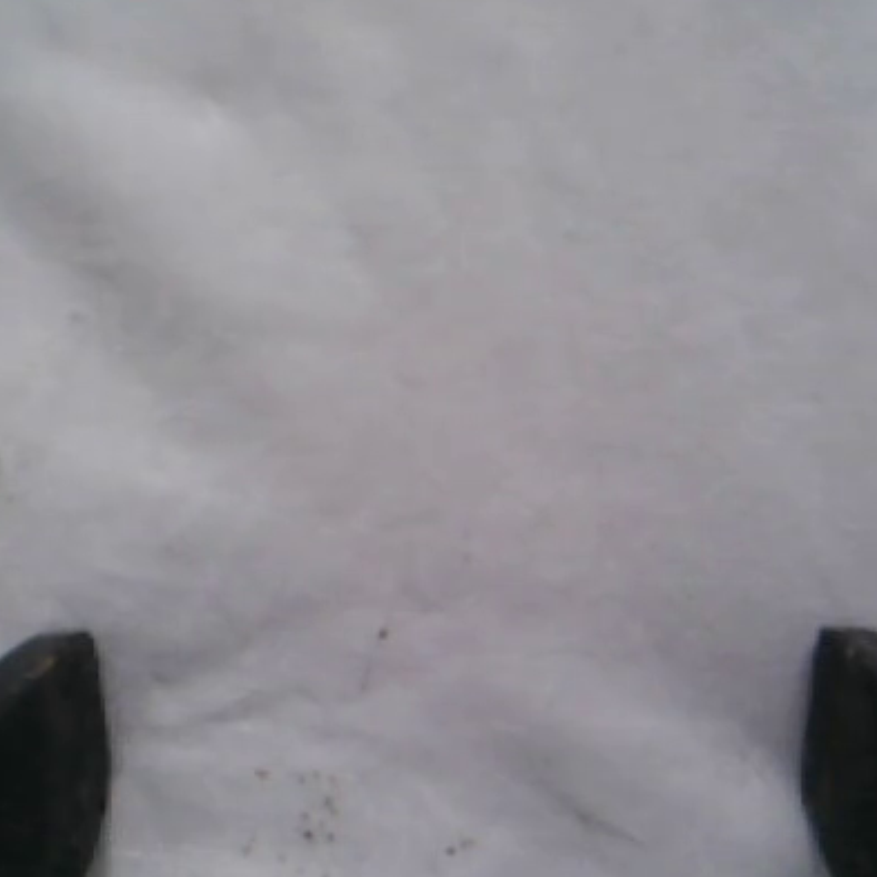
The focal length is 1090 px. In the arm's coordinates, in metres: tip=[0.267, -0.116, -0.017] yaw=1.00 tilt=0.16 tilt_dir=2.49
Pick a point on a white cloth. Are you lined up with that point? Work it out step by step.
White cloth: pixel (447, 338)
Going straight down, the gripper lands at: (461, 709)
Gap right in the picture ≈ -0.002 m
Gap up in the picture ≈ 0.040 m
Picture right, in the arm's axes = (cos(yaw), sin(yaw)) = (cos(1.00), sin(1.00)) = (0.540, 0.841)
Picture up, in the arm's axes = (-sin(yaw), cos(yaw)) = (-0.841, 0.540)
Move = gap right × picture right + gap up × picture up = -0.002 × (0.540, 0.841) + 0.040 × (-0.841, 0.540) = (-0.035, 0.020) m
New position = tip + move = (0.267, -0.116) + (-0.035, 0.020) = (0.232, -0.096) m
Length of the move = √((-0.035)² + 0.020²) = 0.040 m
Lined up (within 0.02 m)? 0.040 ≥ 0.02, so no
